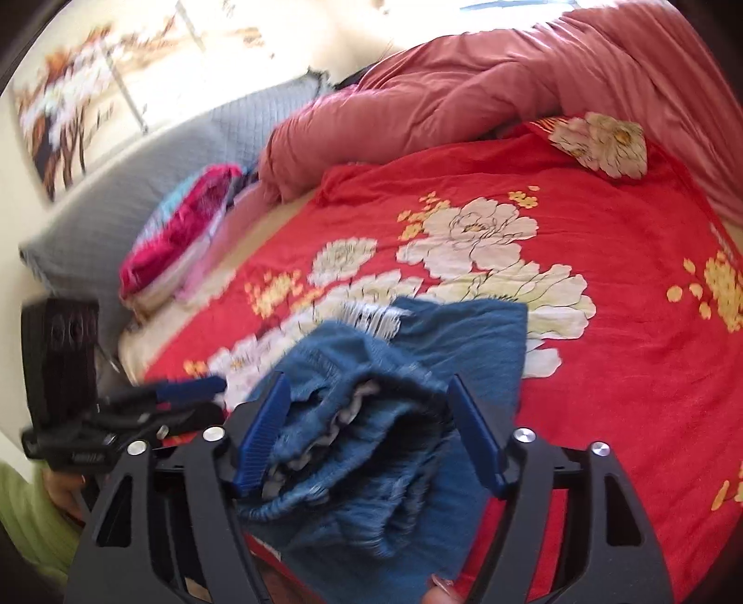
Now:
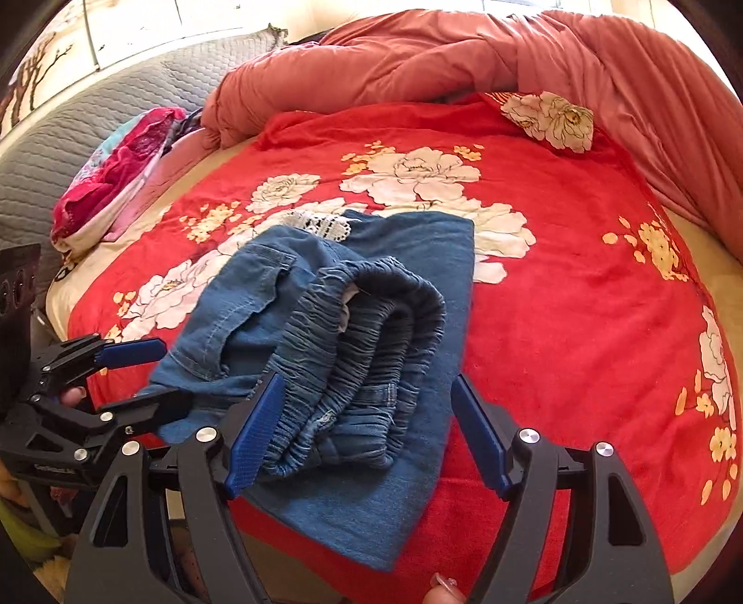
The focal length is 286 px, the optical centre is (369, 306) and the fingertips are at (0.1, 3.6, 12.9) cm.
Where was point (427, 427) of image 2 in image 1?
[447, 535]
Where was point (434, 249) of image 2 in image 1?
[481, 349]
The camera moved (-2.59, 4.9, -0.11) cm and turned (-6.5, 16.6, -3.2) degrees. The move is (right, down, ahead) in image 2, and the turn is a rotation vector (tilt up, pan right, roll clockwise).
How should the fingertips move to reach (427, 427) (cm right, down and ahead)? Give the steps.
In image 1: (447, 535)
Lens distortion: too large to triangulate
Depth by eye ≈ 12.8 cm
Right of the camera ≈ 2.8 cm
Down from the camera ≈ 5.9 cm
Offset = (right, down, depth) − fingertips = (2.8, 5.9, 12.8) − (0.1, 3.6, 12.9) = (2.7, 2.3, -0.1) cm
Between the fingers? no
